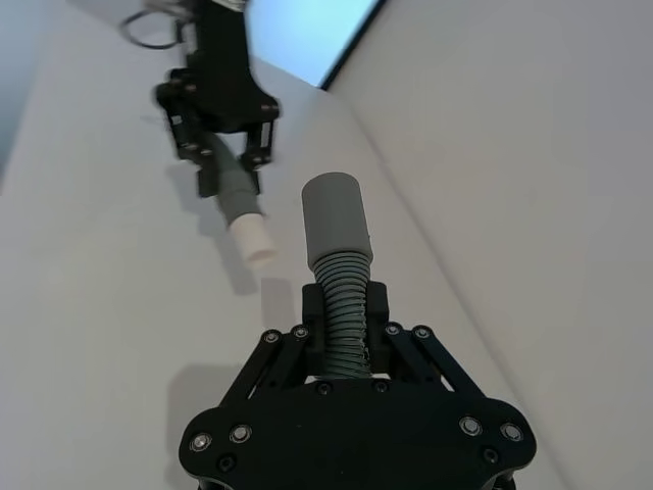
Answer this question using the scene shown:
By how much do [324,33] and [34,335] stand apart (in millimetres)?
860

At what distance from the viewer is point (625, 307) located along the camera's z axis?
1.289 feet

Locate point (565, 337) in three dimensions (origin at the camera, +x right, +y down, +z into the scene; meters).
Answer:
(0.265, 0.101, 0.437)

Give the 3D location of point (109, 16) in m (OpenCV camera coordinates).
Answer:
(-0.278, -0.297, 0.517)

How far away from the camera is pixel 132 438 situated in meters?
0.22

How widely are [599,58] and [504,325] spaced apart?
0.33 meters

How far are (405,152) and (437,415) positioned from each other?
2.135 ft

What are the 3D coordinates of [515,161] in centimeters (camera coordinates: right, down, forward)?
(25.2, -11.0, 52.5)

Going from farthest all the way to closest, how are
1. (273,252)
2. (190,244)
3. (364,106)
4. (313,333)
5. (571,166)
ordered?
(364,106) > (571,166) > (190,244) > (273,252) > (313,333)

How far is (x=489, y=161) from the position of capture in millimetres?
560

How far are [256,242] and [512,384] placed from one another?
0.40 metres

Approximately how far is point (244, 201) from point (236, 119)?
0.06 meters

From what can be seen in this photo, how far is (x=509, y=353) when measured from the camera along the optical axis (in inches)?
19.64

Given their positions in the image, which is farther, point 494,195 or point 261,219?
point 494,195

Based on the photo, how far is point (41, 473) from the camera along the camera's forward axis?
7.52 inches

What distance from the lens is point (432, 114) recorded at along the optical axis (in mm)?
671

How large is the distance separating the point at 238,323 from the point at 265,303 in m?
0.03

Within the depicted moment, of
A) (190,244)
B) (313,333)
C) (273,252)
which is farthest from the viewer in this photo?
(190,244)

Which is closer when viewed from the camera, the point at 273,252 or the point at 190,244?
the point at 273,252

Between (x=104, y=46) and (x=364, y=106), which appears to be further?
(x=364, y=106)

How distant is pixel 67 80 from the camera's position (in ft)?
1.28

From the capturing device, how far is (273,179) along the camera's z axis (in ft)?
1.58

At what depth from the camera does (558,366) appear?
440mm
